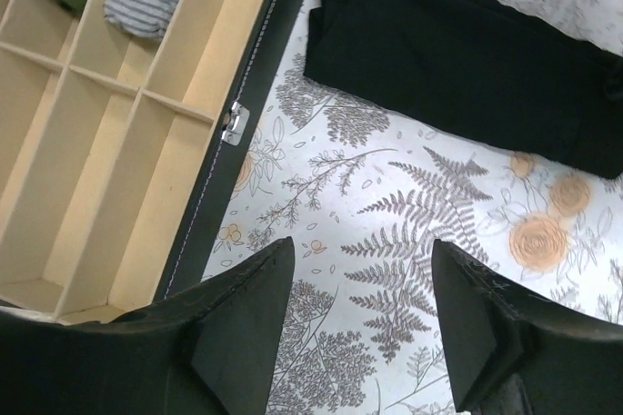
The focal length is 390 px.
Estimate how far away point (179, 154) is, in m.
0.30
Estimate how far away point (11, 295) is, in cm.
26.5
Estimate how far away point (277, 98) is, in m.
0.30
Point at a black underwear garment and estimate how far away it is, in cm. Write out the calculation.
Pixel: (420, 46)
Edges: (451, 133), (501, 4)
Apparent size = sqrt((501 - 451)^2 + (133 - 4)^2) = 138 px
Real size ≈ 9.7 cm
Depth = focal length * real size / apparent size = 390 * 9.7 / 138 = 27.4 cm
